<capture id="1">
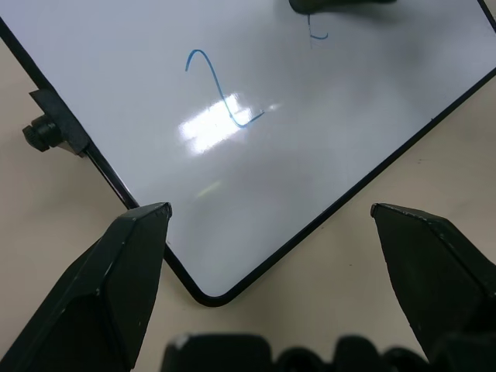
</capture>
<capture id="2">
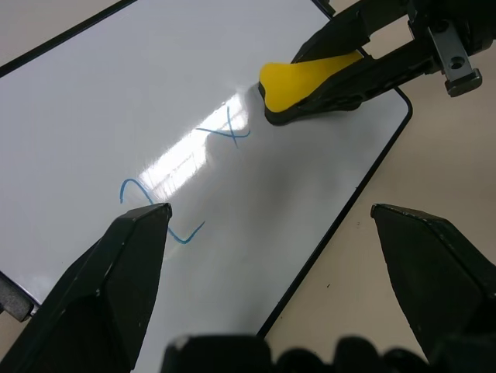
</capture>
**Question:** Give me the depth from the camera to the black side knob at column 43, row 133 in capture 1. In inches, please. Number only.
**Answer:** 5

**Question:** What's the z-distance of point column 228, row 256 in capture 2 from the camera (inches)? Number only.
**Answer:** 7

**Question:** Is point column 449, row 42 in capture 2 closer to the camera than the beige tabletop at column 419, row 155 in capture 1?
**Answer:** yes

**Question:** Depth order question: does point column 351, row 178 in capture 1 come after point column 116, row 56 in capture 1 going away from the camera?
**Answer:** yes

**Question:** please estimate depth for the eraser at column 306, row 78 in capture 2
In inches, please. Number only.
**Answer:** 7

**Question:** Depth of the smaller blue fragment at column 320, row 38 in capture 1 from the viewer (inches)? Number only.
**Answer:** 7

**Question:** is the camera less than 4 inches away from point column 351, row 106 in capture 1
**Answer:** no

